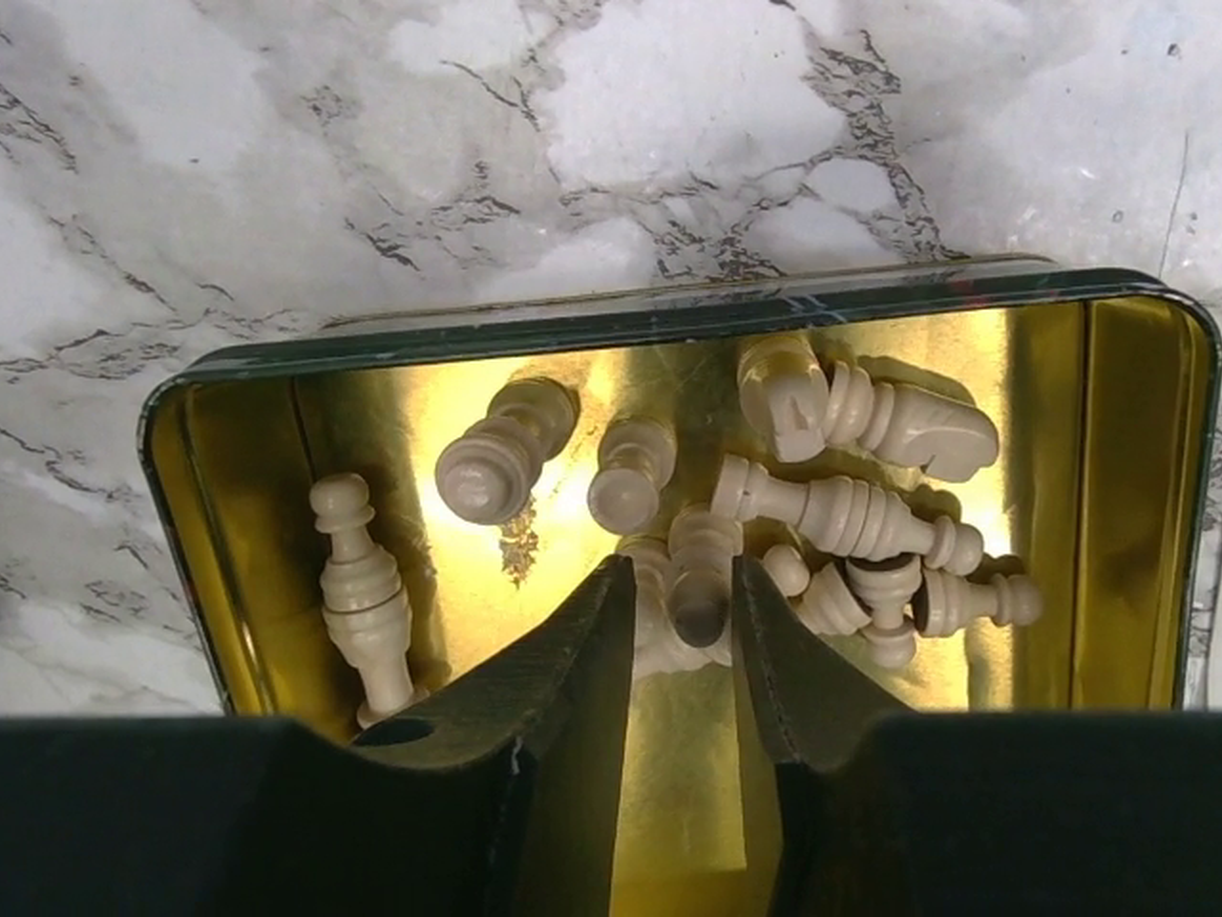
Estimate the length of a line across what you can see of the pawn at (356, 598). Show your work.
Real size ≈ 1.7 cm
Endpoints: (323, 610), (402, 583)
Apparent size = √((402 − 323)² + (610 − 583)²) = 83 px
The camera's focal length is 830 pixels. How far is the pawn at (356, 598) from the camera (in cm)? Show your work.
Depth = focal length × real size / apparent size = 830 × 1.7 / 83 = 17.0 cm
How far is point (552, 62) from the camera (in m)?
0.161
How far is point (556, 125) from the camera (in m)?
0.164
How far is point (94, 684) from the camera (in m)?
0.205
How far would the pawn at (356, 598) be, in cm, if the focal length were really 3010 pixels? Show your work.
Depth = focal length × real size / apparent size = 3010 × 1.7 / 83 = 61.7 cm
